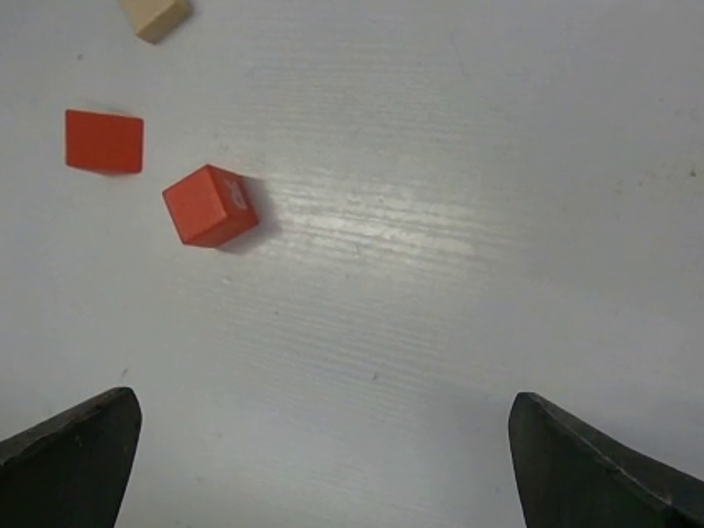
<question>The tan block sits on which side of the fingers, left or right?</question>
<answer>Left.</answer>
